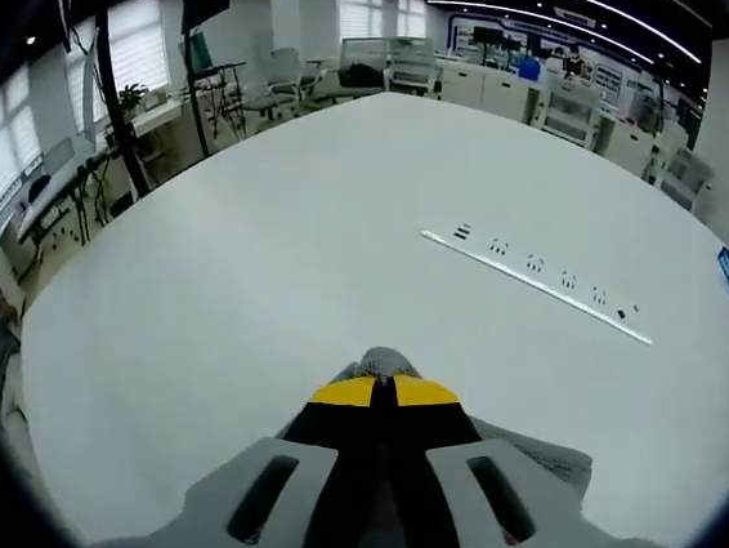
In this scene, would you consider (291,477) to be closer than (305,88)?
Yes

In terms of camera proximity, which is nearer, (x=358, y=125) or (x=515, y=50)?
(x=358, y=125)

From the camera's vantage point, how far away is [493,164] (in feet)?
1.282

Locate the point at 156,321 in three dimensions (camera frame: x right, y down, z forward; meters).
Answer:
(-0.201, 0.050, 0.205)

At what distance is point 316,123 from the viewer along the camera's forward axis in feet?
1.763

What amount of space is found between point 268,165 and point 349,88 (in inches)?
80.87

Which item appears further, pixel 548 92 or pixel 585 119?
pixel 548 92

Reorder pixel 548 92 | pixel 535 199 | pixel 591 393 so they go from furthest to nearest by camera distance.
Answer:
1. pixel 548 92
2. pixel 535 199
3. pixel 591 393

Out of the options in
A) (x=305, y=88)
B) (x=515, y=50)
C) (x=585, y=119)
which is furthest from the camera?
(x=515, y=50)

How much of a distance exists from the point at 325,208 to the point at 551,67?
311.1 centimetres

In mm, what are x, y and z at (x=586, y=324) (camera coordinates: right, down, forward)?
(204, 51, 188)

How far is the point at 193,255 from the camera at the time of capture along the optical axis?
0.864 ft

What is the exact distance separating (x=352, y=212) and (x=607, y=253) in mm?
332

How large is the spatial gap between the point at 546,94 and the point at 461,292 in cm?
241.8

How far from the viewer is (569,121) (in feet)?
4.803

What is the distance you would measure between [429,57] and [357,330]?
2.661 meters

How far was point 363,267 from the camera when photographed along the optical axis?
246 mm

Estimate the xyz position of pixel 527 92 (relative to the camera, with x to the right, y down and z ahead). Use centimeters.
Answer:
(132.5, -146.4, 156.4)

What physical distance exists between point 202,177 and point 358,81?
6.925 ft

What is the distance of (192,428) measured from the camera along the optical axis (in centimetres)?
14.6

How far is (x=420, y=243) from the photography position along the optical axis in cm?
26.6

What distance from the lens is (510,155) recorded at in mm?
422

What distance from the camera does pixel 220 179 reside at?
1.244 feet
